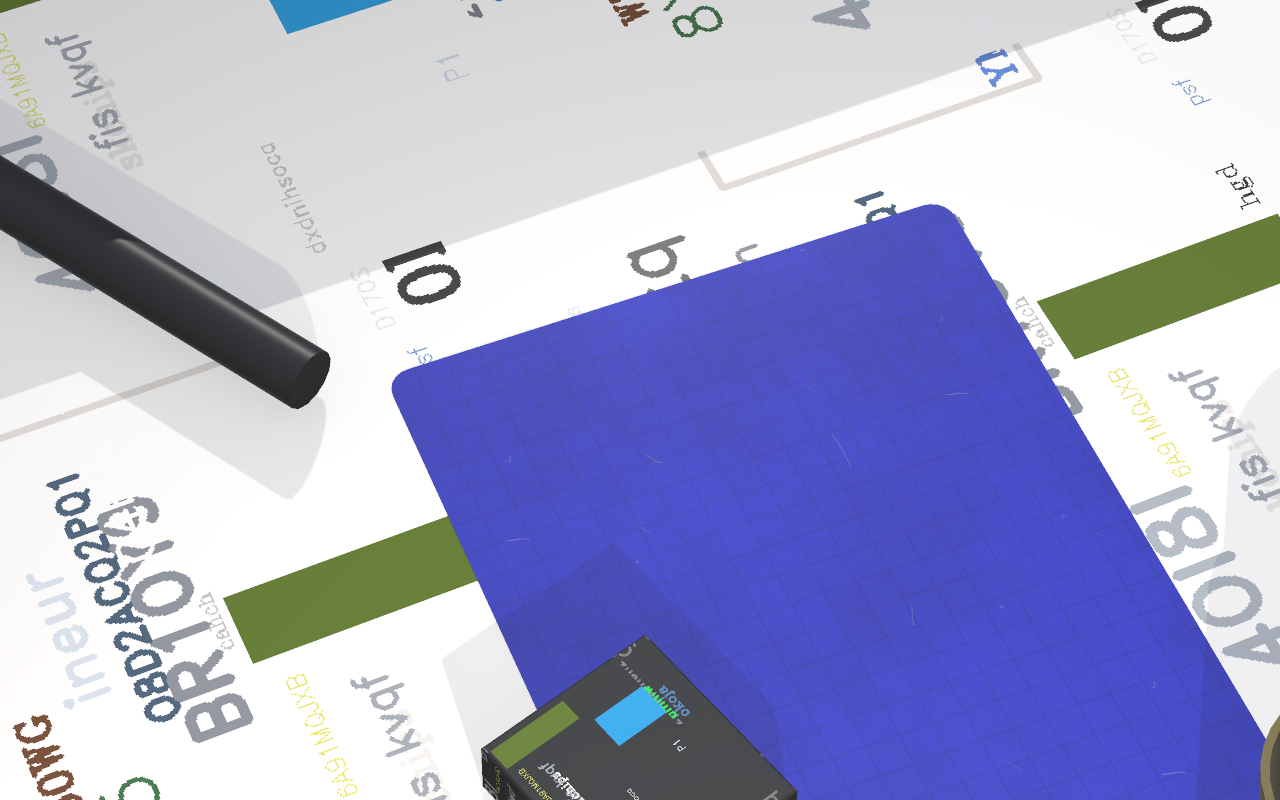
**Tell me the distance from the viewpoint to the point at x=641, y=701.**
About 1.23 meters.

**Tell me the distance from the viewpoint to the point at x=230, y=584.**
About 1.29 meters.

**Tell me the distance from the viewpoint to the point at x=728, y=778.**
About 1.22 meters.

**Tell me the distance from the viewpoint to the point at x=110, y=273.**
About 1.35 meters.

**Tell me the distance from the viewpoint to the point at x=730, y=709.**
About 1.26 meters.

